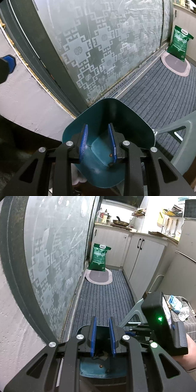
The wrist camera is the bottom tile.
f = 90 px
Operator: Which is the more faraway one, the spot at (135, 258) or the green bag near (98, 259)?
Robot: the green bag near (98, 259)
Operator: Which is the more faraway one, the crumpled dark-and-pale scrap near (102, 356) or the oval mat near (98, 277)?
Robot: the oval mat
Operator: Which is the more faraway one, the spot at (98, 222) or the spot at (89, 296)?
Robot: the spot at (98, 222)
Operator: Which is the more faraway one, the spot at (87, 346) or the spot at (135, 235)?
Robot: the spot at (135, 235)
